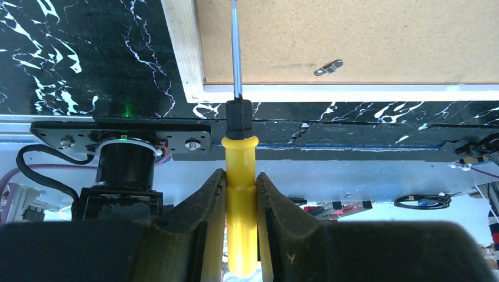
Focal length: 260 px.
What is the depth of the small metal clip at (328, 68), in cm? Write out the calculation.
Actual size ≈ 2.2 cm
Opposite edges: (315, 75), (342, 62)
Size in the image = √((342 - 315)² + (75 - 62)²) = 30 px
Depth = focal length × actual size / size in the image = 260 × 2.2 / 30 = 19.1 cm
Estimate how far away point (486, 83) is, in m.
0.23
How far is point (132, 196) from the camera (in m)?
0.25
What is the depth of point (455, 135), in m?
0.37
